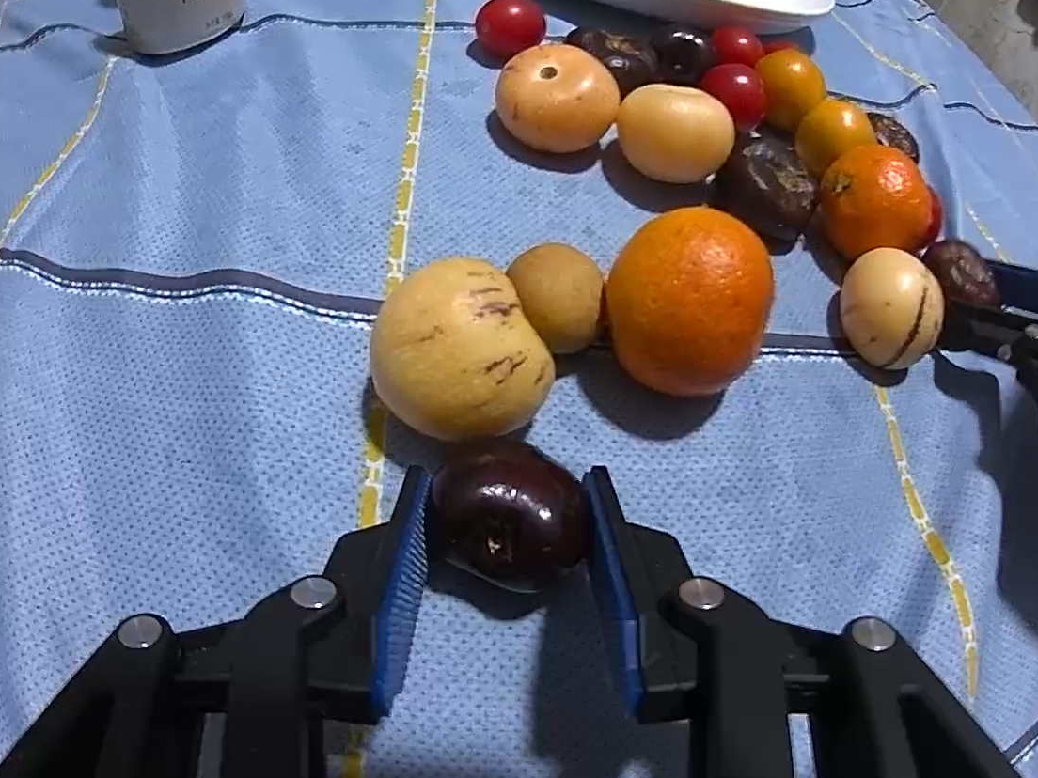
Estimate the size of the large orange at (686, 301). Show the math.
True span ≈ 4.5 cm
Endpoints: (664, 392), (710, 208)
Apparent span = √((710 - 664)² + (392 - 208)²) = 190 px
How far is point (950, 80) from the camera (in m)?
0.317
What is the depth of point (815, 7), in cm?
28.5
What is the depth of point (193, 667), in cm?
6.4
